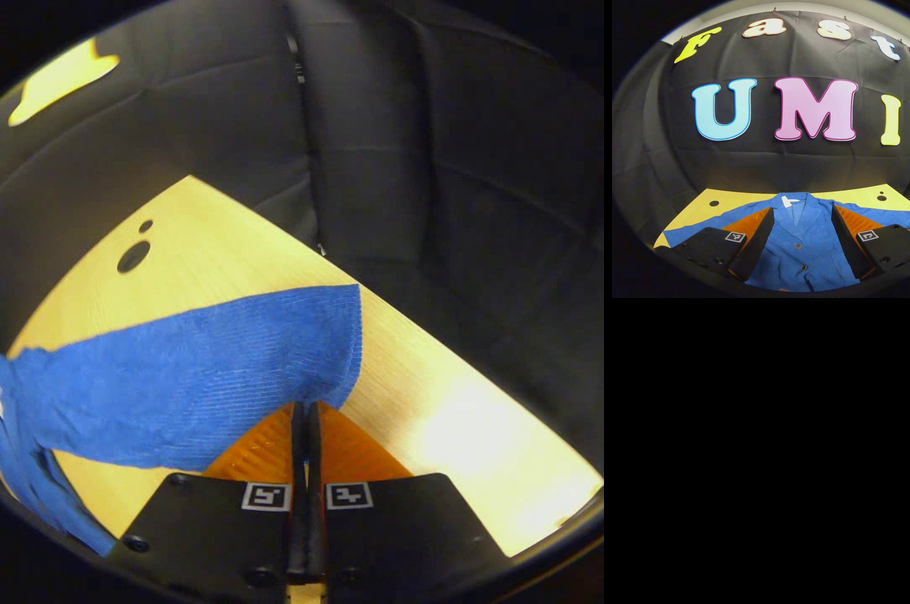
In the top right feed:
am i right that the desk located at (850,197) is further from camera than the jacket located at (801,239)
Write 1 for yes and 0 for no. 1
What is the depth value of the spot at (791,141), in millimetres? ~518 millimeters
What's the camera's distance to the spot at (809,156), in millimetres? ~523 millimeters
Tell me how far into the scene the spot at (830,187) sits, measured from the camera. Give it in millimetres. ~552 millimeters
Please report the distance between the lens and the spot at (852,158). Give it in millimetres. ~468 millimeters
